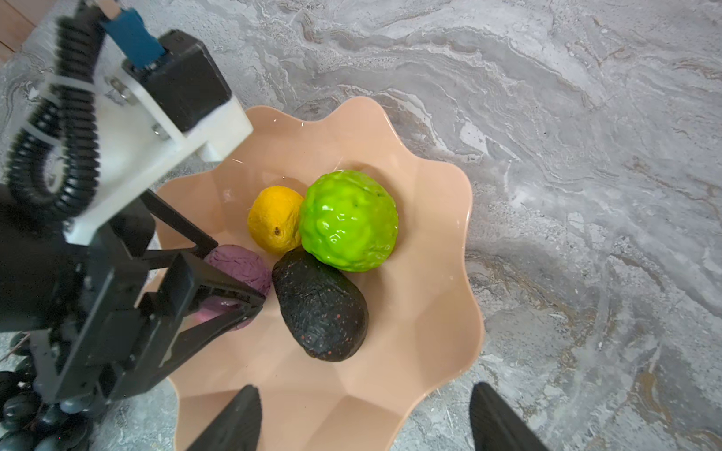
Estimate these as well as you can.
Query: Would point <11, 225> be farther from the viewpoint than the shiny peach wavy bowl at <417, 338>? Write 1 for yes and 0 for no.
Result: 0
